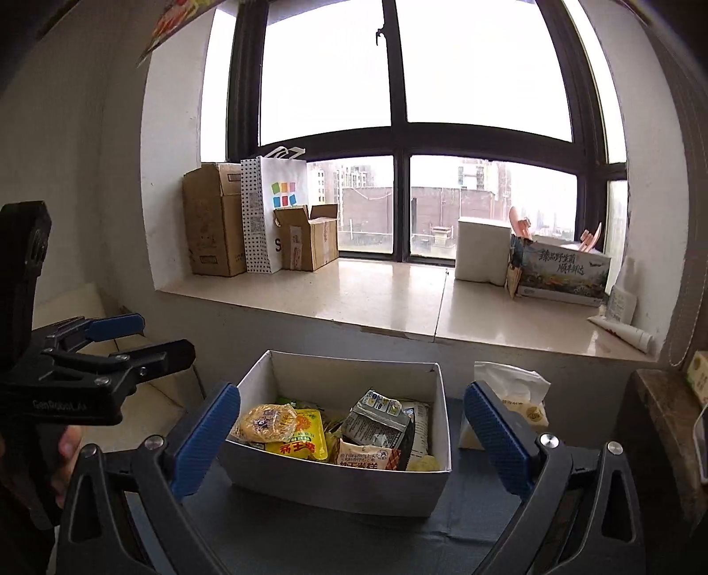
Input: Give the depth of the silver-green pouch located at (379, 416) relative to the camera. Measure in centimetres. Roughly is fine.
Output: 34 centimetres
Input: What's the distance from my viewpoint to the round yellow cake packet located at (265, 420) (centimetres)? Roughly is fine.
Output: 33 centimetres
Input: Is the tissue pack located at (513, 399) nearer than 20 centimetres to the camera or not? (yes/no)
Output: no
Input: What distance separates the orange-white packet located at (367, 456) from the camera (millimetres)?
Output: 285 millimetres
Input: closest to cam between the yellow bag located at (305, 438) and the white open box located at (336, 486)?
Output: the white open box
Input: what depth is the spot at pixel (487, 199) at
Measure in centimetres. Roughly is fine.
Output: 83 centimetres
